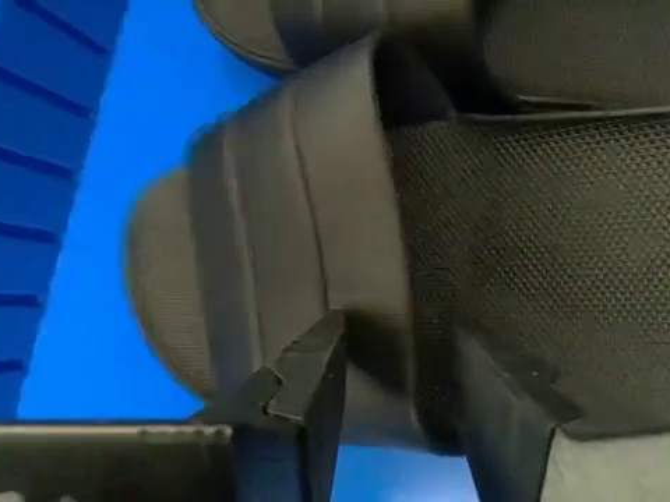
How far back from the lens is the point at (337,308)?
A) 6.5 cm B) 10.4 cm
B
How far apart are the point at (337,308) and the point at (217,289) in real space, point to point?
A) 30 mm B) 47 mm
B
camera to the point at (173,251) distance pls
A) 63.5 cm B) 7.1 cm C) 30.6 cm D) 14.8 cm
D
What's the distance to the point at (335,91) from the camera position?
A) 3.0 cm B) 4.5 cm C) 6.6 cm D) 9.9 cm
D
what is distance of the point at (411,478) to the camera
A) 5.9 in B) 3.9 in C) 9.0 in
A
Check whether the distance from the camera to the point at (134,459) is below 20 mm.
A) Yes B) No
B
